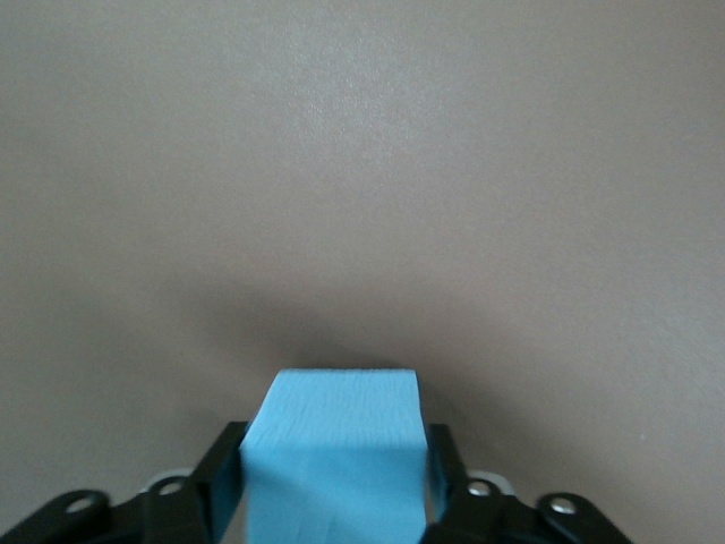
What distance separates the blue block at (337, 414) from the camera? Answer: That's 15.0 centimetres.
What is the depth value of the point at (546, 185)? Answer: Approximately 18.4 centimetres.
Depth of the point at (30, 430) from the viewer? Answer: Roughly 20.6 centimetres from the viewpoint.
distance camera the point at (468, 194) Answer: Looks like 18.5 centimetres.
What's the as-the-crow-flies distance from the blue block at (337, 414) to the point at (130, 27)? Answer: Best guess: 17.7 centimetres.
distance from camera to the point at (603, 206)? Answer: That's 18.5 centimetres.
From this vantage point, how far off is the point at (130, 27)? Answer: About 18.1 centimetres.
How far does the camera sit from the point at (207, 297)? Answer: The camera is 19.5 centimetres from the point at (207, 297).
